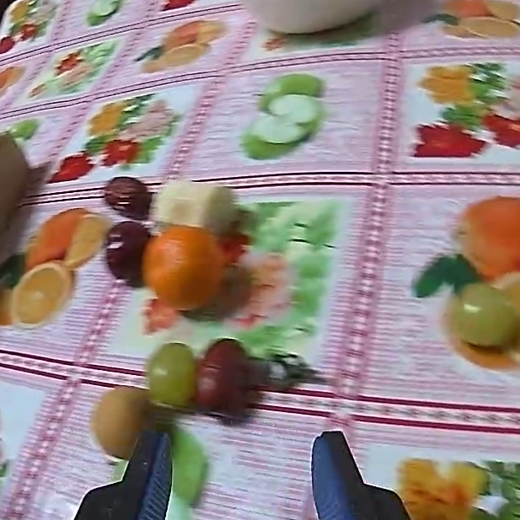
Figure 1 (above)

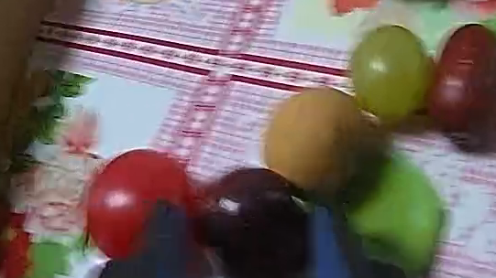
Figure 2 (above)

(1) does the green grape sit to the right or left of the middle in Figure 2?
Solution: right
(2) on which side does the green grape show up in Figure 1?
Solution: left
